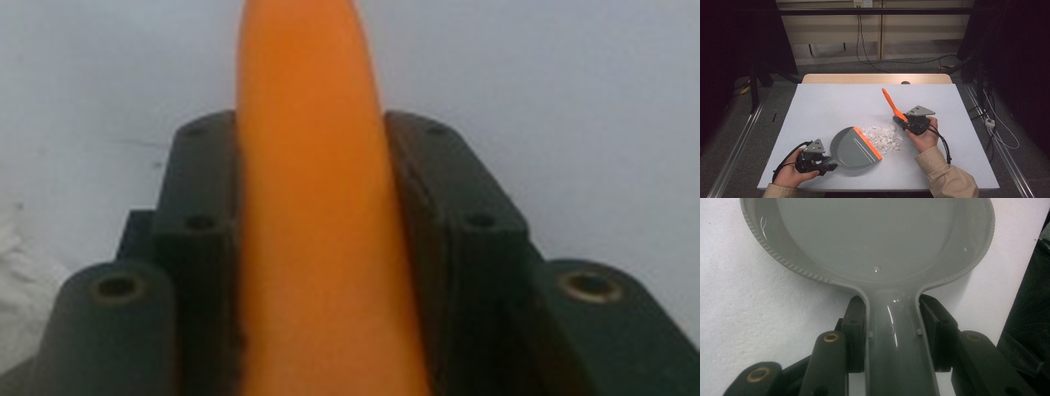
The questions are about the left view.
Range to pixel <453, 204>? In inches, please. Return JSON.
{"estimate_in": 3.2}

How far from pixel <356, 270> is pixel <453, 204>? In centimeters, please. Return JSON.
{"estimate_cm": 1.3}

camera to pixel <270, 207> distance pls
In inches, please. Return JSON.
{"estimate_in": 3.5}

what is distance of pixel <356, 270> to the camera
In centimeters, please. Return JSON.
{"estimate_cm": 8.5}

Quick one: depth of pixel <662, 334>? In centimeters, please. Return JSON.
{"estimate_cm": 6.7}

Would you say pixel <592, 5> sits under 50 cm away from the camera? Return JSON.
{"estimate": true}

